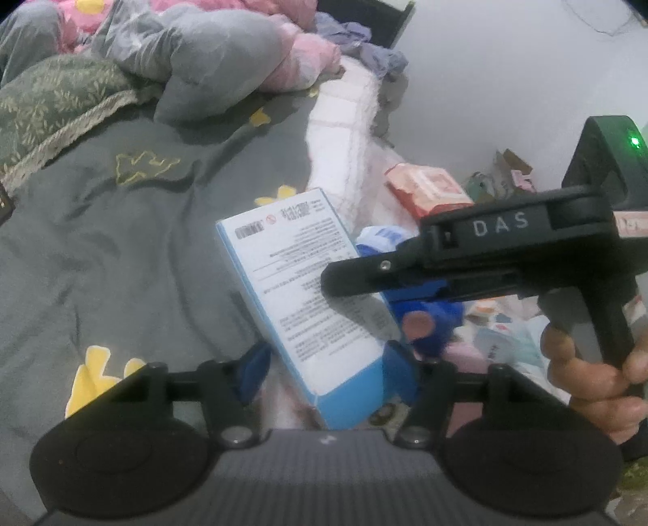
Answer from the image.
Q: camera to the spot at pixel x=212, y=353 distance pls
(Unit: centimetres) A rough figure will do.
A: 17 cm
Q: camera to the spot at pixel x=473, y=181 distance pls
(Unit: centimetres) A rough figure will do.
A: 171 cm
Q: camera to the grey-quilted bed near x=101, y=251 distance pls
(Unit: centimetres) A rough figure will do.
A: 19 cm
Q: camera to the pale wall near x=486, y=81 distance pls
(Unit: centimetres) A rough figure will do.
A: 142 cm
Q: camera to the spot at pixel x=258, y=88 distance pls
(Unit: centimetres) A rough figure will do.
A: 47 cm
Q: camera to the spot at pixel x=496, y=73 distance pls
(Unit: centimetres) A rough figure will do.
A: 136 cm
